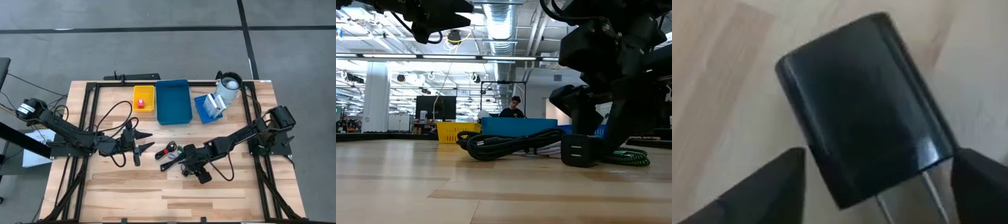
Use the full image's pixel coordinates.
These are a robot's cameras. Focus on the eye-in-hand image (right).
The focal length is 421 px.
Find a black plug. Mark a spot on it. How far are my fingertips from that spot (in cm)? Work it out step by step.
Where the fingertips would meet: pixel (881, 164), depth ≈ 10.9 cm
Black plug: pixel (865, 108), depth ≈ 10.4 cm
Ahead = object depth - fingertip depth = 10.4 - 10.9 = -0.5 cm
Right of the fingertips ≈ -0.4 cm
Down from the fingertips ≈ -1.5 cm
Total distance = sqrt(ahead^2 + right^2 + down^2) = sqrt((-0.5)^2 + (-0.4)^2 + (-1.5)^2) = 1.6 cm
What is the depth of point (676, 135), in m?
0.129
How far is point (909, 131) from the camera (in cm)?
10.2
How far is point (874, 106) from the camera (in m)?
0.104
